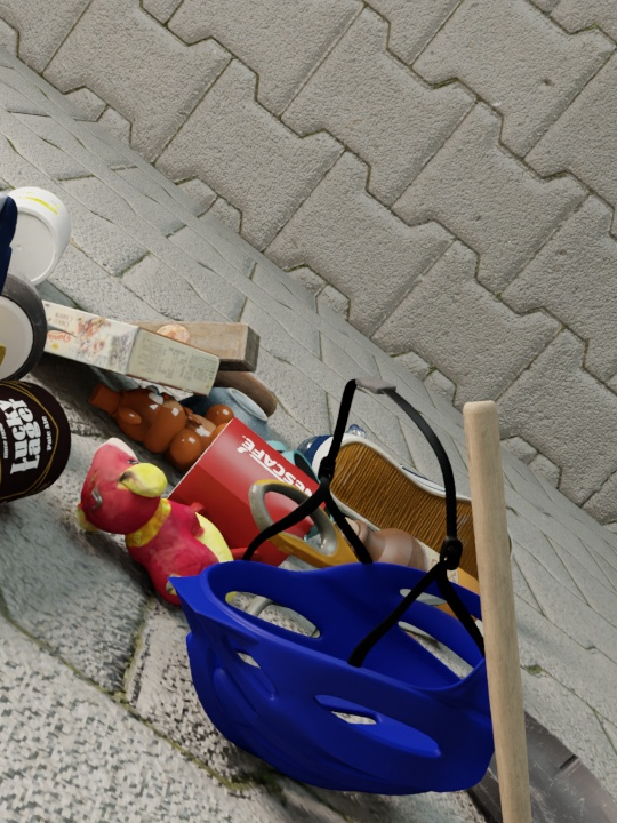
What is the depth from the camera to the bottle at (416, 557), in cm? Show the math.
Edge pixels: (348, 518), (477, 592)
Physical size across the line of sight ≈ 13.8 cm
Size in the image = sqrt((477 - 348)^2 + (592 - 518)^2) = 149 px
Focal length ≈ 1050 px
Depth = focal length * physical size / size in the image = 1050 * 13.8 / 149 = 97.2 cm
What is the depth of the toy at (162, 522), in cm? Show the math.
Edge pixels: (100, 446), (231, 561)
Physical size across the line of sight ≈ 11.5 cm
Size in the image = sqrt((231 - 100)^2 + (561 - 446)^2) = 174 px
Depth = focal length * physical size / size in the image = 1050 * 11.5 / 174 = 69.4 cm
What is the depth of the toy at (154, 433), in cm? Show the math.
Edge pixels: (98, 384), (202, 454)
Physical size across the line of sight ≈ 10.6 cm
Size in the image = sqrt((202 - 98)^2 + (454 - 384)^2) = 125 px
Depth = focal length * physical size / size in the image = 1050 * 10.6 / 125 = 89.0 cm
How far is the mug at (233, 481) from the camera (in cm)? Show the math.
Edge pixels: (185, 473), (286, 556)
Physical size across the line of sight ≈ 10.0 cm
Size in the image = sqrt((286 - 185)^2 + (556 - 473)^2) = 131 px
Depth = focal length * physical size / size in the image = 1050 * 10.0 / 131 = 80.2 cm
